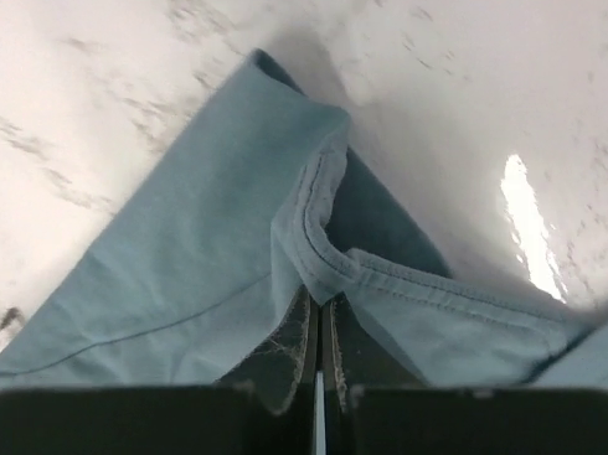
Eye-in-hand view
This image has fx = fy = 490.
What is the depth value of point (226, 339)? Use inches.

Approx. 8.9 in.

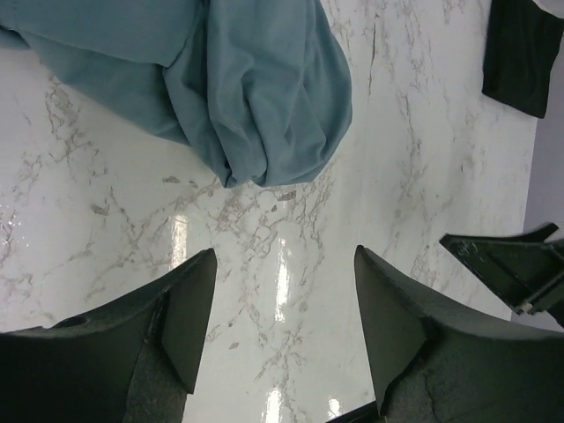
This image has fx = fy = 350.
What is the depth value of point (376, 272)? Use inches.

Approx. 4.5 in.

